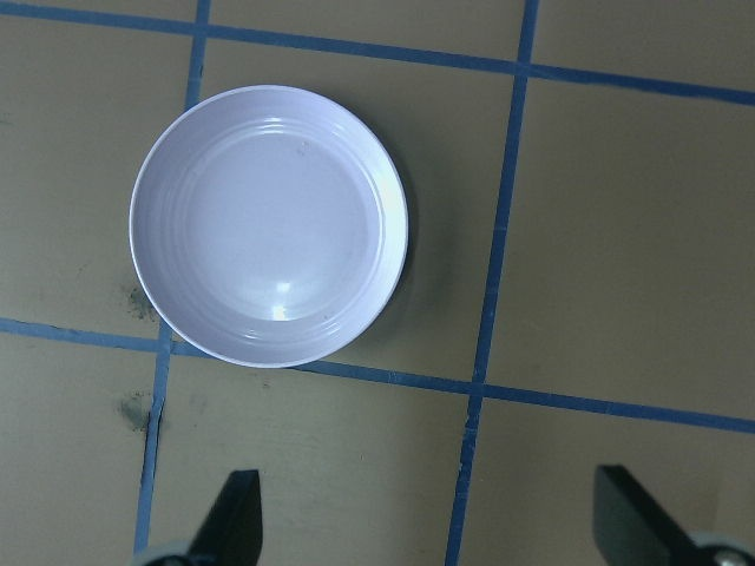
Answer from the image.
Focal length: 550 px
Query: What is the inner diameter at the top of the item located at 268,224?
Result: 0.192 meters
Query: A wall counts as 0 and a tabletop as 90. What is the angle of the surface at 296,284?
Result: 89 degrees
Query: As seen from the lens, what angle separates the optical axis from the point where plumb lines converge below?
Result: 4 degrees
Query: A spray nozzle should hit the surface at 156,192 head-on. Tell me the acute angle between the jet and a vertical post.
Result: 34 degrees
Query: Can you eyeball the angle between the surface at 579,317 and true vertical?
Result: 90 degrees
